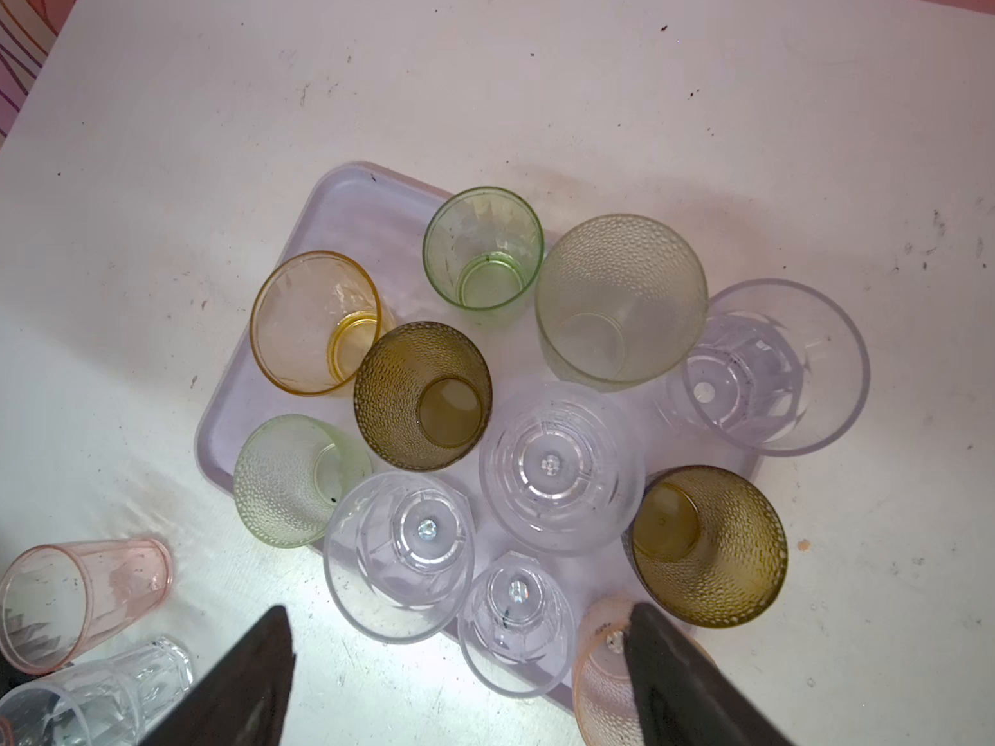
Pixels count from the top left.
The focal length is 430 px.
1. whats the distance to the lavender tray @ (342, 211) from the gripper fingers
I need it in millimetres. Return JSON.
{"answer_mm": 350}
